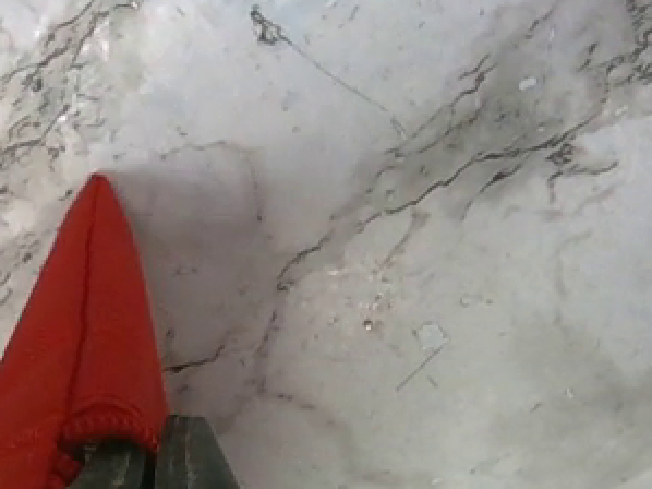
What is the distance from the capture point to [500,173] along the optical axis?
0.205 meters

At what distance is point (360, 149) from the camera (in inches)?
8.04

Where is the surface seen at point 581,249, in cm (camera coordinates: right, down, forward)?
(5.8, 0.2, 21.0)

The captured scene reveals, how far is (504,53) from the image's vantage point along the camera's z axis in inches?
7.73

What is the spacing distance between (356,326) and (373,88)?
59mm

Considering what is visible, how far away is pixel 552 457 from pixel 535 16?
109 millimetres

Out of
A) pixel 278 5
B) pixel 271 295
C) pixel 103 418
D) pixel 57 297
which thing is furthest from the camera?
pixel 271 295

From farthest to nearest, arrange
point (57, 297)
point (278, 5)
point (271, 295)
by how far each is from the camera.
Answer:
point (271, 295) > point (278, 5) > point (57, 297)

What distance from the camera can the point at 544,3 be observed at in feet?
0.632

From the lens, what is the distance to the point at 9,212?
0.214 metres

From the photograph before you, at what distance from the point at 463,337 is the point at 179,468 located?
0.121 meters

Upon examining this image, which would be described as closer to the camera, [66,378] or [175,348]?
[66,378]

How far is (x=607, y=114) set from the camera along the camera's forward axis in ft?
0.655

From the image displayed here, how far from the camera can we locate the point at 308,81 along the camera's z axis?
200 mm

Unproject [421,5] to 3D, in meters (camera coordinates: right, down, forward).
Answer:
(0.020, -0.051, 0.194)

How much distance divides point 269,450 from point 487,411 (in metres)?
0.058

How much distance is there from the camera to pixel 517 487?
231 mm

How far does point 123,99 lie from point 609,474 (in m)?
0.155

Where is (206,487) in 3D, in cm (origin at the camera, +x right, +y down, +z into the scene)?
(-1.5, 3.0, 10.2)

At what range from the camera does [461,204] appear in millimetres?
207

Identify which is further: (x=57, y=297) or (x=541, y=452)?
(x=541, y=452)

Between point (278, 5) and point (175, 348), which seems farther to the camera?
point (175, 348)

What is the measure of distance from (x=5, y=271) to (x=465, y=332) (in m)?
0.120
